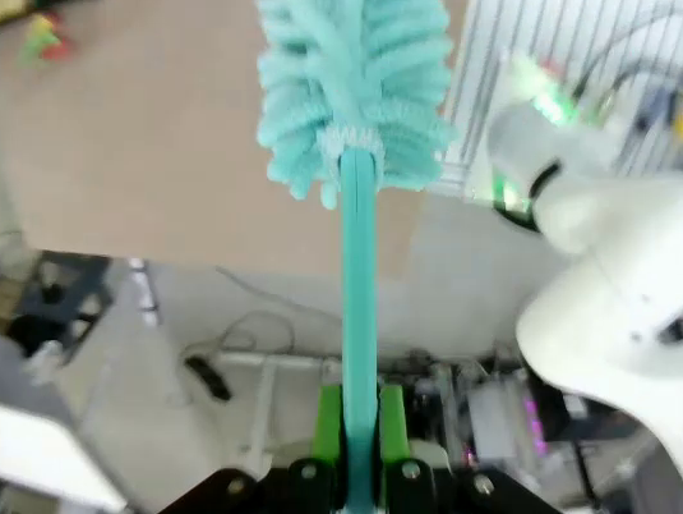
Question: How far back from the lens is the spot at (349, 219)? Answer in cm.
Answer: 12.5

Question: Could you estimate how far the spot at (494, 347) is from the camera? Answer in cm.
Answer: 198.1

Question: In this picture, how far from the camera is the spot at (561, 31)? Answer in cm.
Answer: 55.2

